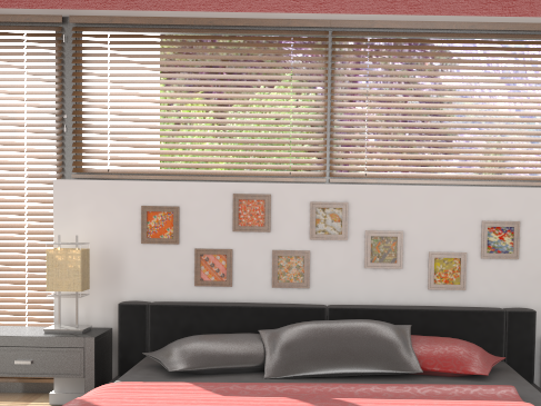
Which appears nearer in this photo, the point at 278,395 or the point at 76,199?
the point at 278,395

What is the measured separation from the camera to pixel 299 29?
554cm

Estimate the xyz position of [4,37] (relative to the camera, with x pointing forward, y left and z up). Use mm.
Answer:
(5664, 1471, 911)

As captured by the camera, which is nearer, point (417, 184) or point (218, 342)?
point (218, 342)

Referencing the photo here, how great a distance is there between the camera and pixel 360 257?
5200 millimetres

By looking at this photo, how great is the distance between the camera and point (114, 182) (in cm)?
528

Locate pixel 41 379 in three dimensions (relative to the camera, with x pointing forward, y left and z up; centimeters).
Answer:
(556, 129, -100)

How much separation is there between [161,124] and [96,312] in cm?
112

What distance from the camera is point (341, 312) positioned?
501 centimetres

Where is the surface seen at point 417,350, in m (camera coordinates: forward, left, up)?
(4.53, -0.68, -0.69)

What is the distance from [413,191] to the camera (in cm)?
519

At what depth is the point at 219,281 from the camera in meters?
5.23

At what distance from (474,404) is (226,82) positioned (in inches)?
104

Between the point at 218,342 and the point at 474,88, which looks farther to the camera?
the point at 474,88

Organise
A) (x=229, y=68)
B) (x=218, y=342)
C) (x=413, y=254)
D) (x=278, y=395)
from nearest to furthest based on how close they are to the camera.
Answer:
(x=278, y=395), (x=218, y=342), (x=413, y=254), (x=229, y=68)

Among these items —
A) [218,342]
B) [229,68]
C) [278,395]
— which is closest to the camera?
[278,395]

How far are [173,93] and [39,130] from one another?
30.5 inches

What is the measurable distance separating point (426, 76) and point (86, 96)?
1.90m

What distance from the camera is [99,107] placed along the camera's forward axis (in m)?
5.56

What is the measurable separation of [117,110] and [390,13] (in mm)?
1602

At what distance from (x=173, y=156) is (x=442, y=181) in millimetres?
1508

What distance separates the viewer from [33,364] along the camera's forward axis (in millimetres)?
4856

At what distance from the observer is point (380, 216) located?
5.19 m
